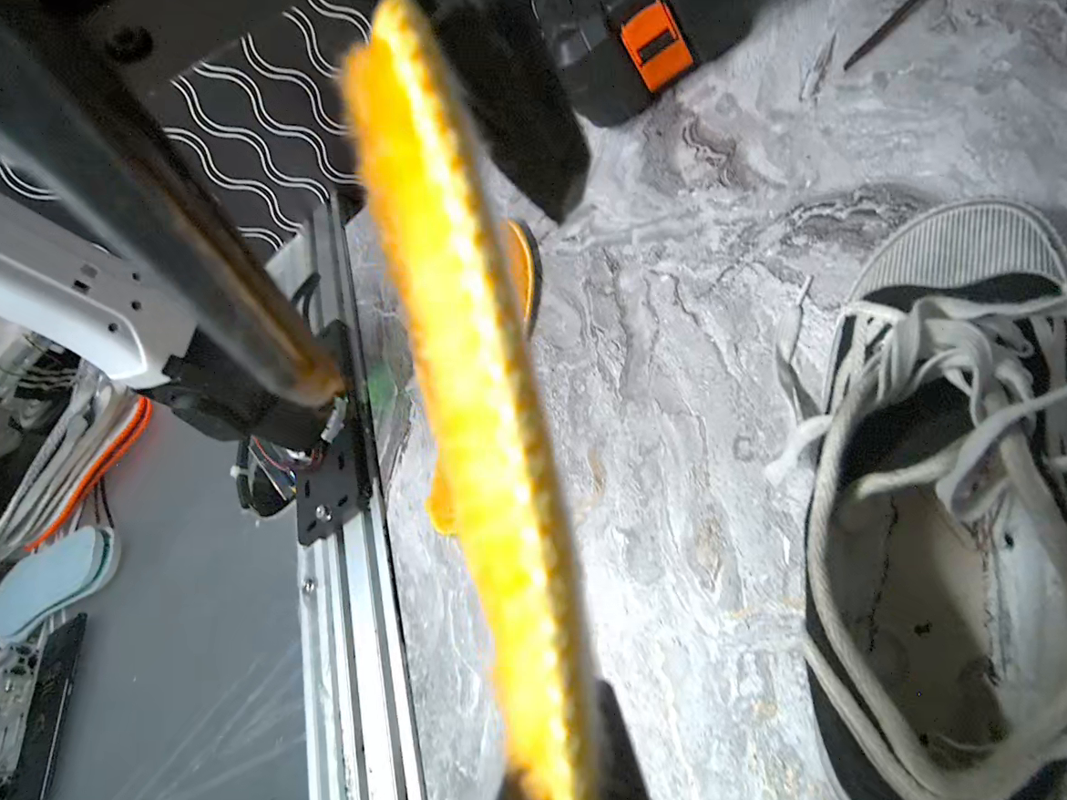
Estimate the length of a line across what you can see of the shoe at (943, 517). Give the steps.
True size ~ 21.8 cm
Opposite edges: (837, 786), (1056, 234)
Size in the image = sqrt((1056 - 837)**2 + (786 - 234)**2) = 594 px
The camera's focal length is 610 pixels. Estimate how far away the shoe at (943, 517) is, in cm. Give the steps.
Depth = focal length * true size / size in the image = 610 * 21.8 / 594 = 22.4 cm
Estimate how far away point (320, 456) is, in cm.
50.4
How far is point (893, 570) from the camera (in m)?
0.245
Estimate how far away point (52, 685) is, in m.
0.607
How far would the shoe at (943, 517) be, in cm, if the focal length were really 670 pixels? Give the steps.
Depth = focal length * true size / size in the image = 670 * 21.8 / 594 = 24.6 cm
